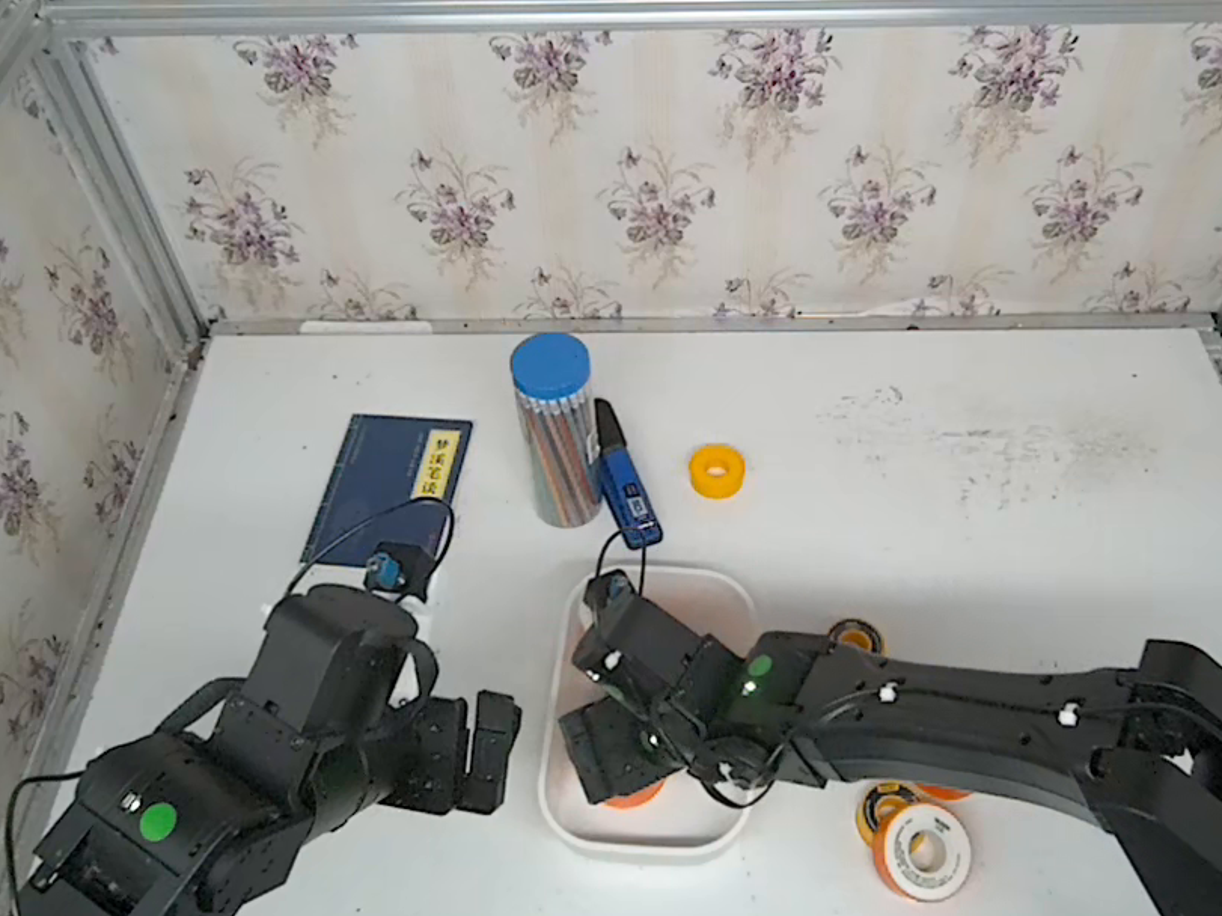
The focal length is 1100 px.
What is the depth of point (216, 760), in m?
0.512
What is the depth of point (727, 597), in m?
0.947
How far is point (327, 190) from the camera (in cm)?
113.7
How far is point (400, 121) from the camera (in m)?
1.077
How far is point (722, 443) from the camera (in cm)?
113.2
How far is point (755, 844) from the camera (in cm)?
86.8
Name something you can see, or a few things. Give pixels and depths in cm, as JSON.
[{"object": "yellow tape roll", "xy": [717, 472], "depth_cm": 109.8}, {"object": "blue-lidded pencil tube", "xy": [553, 372], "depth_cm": 93.5}, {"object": "blue stapler", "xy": [636, 520], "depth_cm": 102.8}]
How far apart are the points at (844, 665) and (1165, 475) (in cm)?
64.9
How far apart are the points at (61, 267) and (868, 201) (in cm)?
80.1
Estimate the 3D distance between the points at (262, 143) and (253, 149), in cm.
1.5
